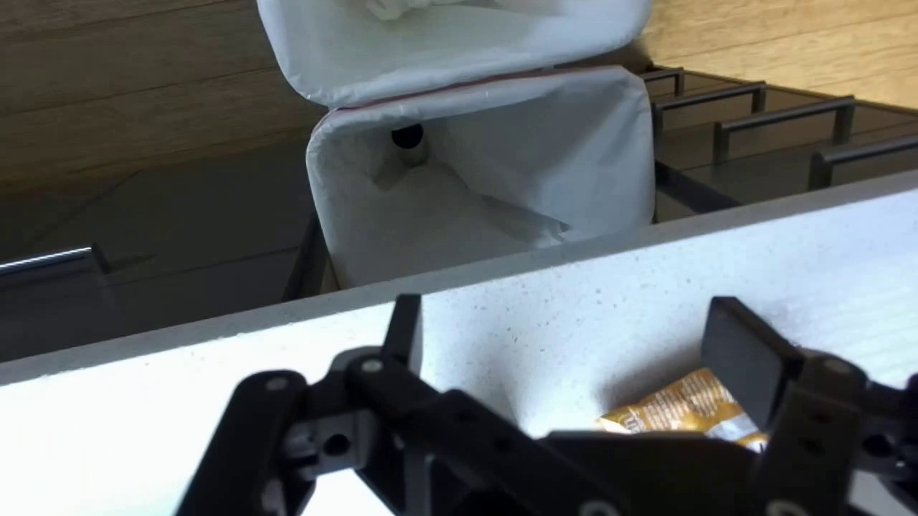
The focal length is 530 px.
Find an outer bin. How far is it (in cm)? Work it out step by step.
Position in the image: (460, 50)
Edge pixels: (275, 54), (599, 54)
Size in pixels = 599 − 275 = 324 px
Physical size ≈ 32.1 cm
Depth = focal length × physical size / size in pixels = 530 × 32.1 / 324 = 52.5 cm
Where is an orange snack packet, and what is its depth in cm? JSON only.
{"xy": [682, 400], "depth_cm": 42.8}
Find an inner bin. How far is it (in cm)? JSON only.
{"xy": [559, 143], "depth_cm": 61.5}
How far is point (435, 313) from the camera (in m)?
0.392
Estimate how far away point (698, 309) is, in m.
0.430
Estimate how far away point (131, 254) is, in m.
0.610
